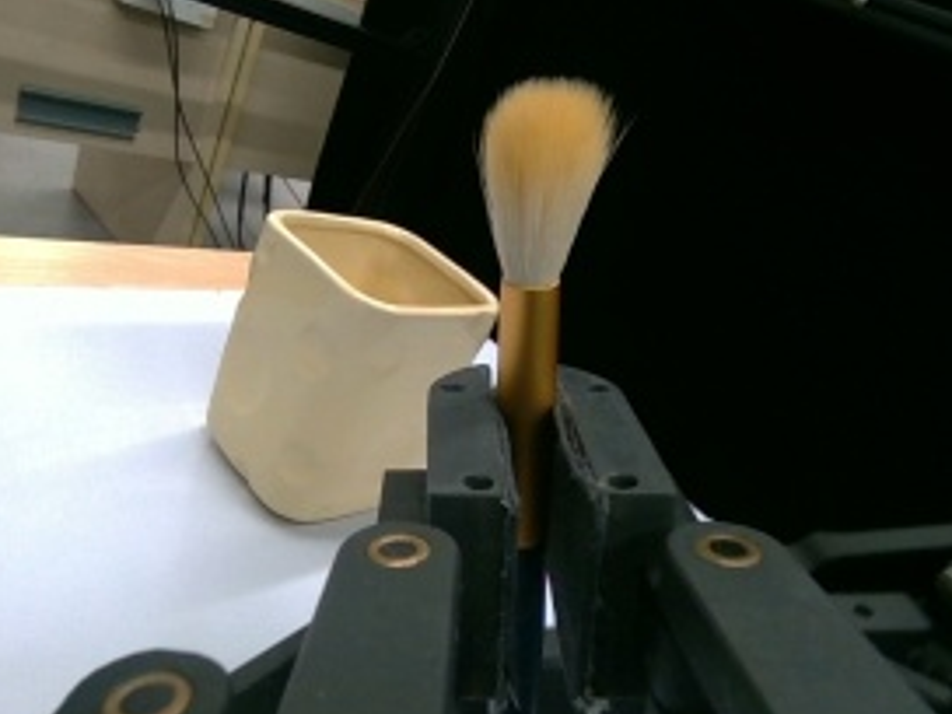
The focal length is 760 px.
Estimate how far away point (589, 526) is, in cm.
8.2
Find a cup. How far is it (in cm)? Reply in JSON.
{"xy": [348, 365], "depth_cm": 27.5}
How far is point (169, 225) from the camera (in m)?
1.67
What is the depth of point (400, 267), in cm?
35.0
